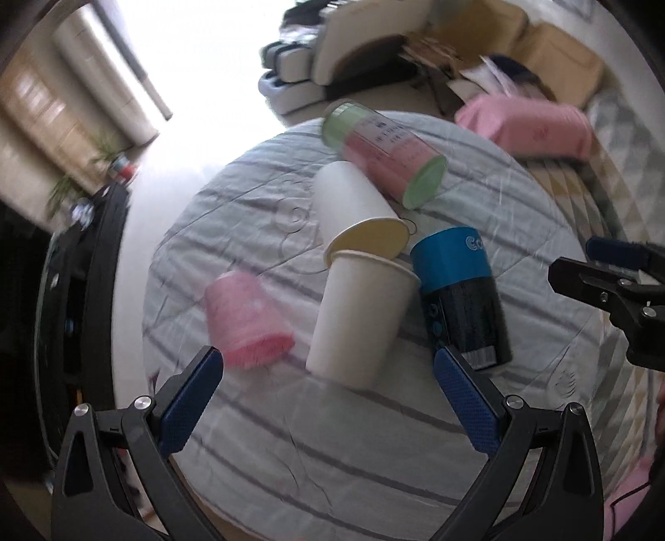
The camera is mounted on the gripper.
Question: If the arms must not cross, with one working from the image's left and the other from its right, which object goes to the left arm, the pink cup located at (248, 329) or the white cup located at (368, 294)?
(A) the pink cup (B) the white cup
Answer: (A)

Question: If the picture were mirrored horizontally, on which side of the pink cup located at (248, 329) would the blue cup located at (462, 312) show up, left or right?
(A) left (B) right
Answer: (A)

